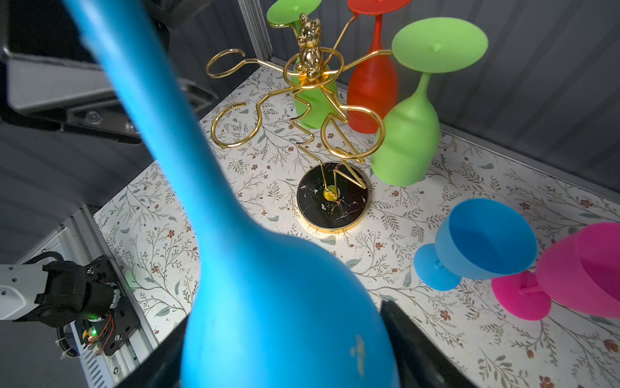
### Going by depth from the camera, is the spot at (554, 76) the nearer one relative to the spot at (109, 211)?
yes

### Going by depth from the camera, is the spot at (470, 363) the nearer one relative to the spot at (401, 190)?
yes

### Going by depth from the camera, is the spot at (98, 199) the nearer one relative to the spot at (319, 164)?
no

